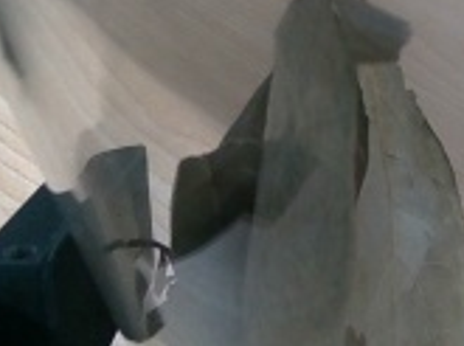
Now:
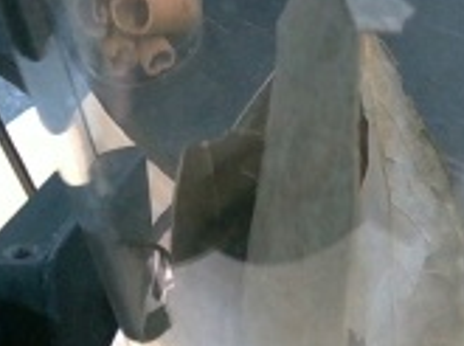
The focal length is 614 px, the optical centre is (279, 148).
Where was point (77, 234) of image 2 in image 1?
on the gripper
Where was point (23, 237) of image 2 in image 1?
on the gripper
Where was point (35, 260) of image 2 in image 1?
on the gripper
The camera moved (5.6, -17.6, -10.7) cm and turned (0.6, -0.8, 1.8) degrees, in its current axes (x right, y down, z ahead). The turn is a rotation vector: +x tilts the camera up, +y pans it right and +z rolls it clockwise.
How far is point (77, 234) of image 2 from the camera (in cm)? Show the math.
Match in image 1: it moves with the camera, so can't triangulate
Estimated depth ~ 8.0 cm
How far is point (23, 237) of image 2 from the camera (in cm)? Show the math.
Match in image 1: it moves with the camera, so can't triangulate
Estimated depth ~ 7.6 cm
